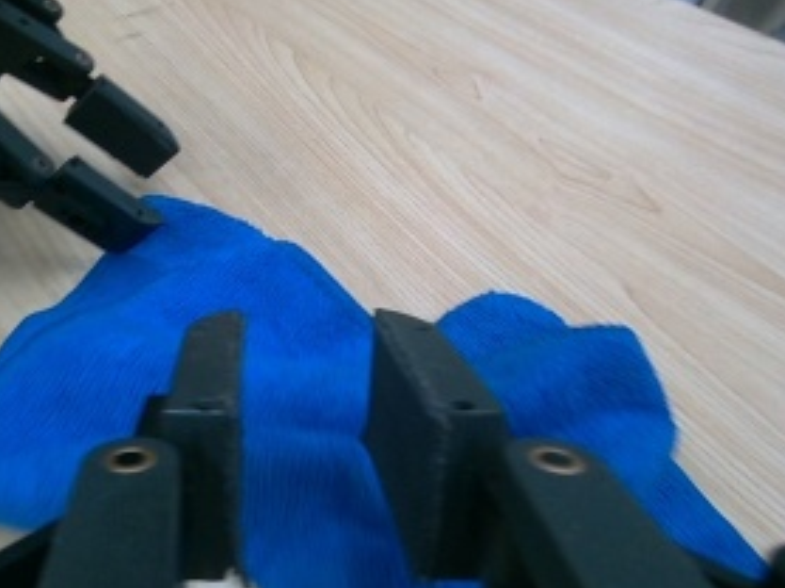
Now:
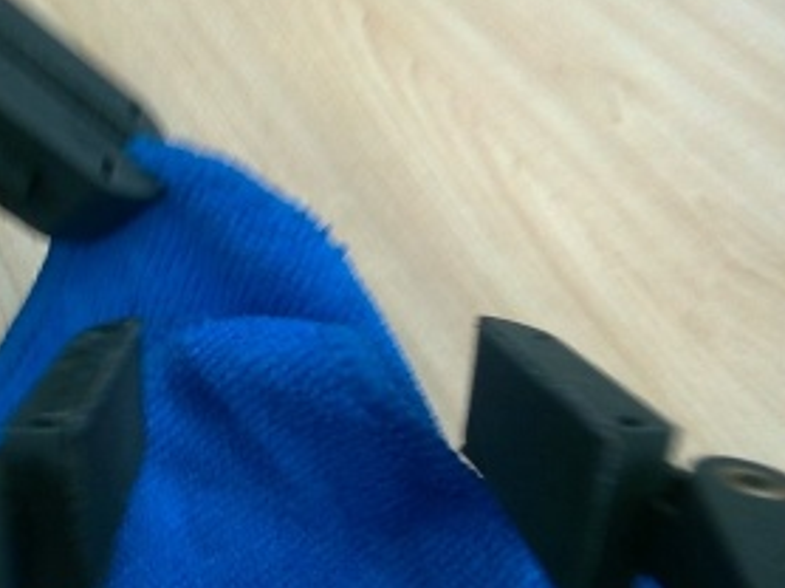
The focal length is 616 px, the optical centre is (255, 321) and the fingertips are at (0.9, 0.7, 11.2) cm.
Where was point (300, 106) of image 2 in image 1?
[252, 114]
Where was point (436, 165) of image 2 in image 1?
[349, 139]
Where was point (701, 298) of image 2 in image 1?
[541, 197]
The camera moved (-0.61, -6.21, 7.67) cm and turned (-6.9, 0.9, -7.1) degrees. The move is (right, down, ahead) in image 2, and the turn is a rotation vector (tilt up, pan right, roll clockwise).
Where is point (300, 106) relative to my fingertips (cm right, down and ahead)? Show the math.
Same point in image 1: (252, 114)
Lens distortion: small
With the camera's turn undone = (252, 114) rotated by (6.9, -0.9, 7.1) degrees = (274, 28)
Shift in y = 28 - 106 = -78 px
Pixels from centre = 28 - 321 = -293 px
Depth = (focal length · move down - pixels from centre · move ahead) / shift = (616 · (-6.21) - (-293) · 7.67) / (-78) = (-3825.36 - (-2247.31)) / (-78) = -1578.05 / (-78) = 20.2 cm
Right of the camera = (x - centre x) · depth / focal length = (300 - 255) · 20.2 / 616 = 1.5 cm
Down from the camera = (y - centre y) · depth / focal length = (106 - 321) · 20.2 / 616 = -7.1 cm
Offset = (right, down, depth) - fingertips = (1.5, -7.1, 20.2) - (0.9, 0.7, 11.2) = (0.6, -7.8, 9.0) cm
Between the fingers? no
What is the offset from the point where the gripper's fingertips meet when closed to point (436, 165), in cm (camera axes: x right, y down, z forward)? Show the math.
Same point in image 1: (349, 139)
Lens distortion: small
With the camera's turn undone = (349, 139) rotated by (6.9, -0.9, 7.1) degrees = (370, 69)
Shift in y = 69 - 165 = -96 px
Pixels from centre = 69 - 321 = -252 px
Depth = (focal length · move down - pixels from centre · move ahead) / shift = (616 · (-6.21) - (-252) · 7.67) / (-96) = (-3825.36 - (-1932.84)) / (-96) = -1892.52 / (-96) = 19.7 cm
Right of the camera = (x - centre x) · depth / focal length = (436 - 255) · 19.7 / 616 = 5.8 cm
Down from the camera = (y - centre y) · depth / focal length = (165 - 321) · 19.7 / 616 = -5.0 cm
Offset = (right, down, depth) - fingertips = (5.8, -5.0, 19.7) - (0.9, 0.7, 11.2) = (4.9, -5.7, 8.5) cm
Between the fingers? no
